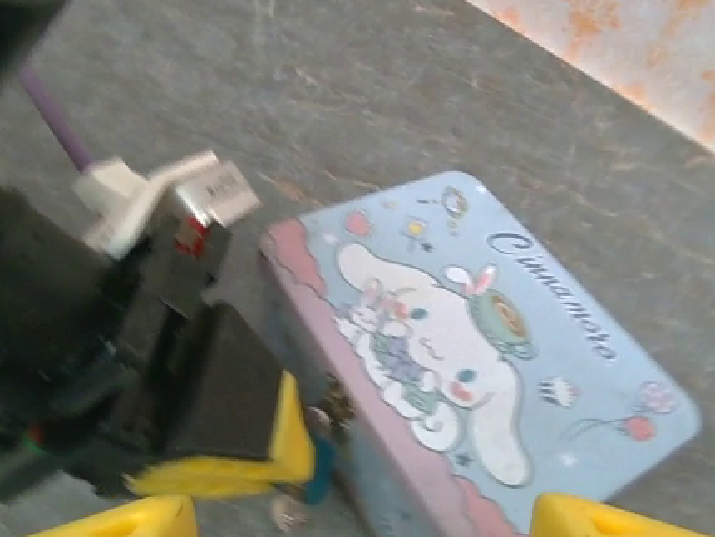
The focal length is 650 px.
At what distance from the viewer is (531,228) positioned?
0.439m

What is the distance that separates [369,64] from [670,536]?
1.661ft

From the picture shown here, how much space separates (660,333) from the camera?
1.299 ft

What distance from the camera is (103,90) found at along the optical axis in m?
0.473

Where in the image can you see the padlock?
(320, 446)

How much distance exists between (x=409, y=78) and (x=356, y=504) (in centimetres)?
35.5

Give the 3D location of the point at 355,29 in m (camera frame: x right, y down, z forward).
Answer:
(-0.002, -0.209, 0.572)

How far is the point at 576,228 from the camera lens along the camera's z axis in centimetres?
44.6

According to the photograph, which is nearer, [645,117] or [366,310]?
[366,310]

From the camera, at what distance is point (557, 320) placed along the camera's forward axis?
29.3 cm

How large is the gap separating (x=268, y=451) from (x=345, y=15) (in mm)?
468

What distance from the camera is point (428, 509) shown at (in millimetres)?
231

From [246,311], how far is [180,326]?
0.181 m

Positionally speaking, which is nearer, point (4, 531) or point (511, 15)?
point (4, 531)

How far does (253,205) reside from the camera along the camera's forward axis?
0.905 ft

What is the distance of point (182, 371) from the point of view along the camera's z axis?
0.211 meters

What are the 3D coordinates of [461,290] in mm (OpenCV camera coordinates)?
(48, 10, 298)

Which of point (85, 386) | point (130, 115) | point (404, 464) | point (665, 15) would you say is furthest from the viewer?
point (665, 15)
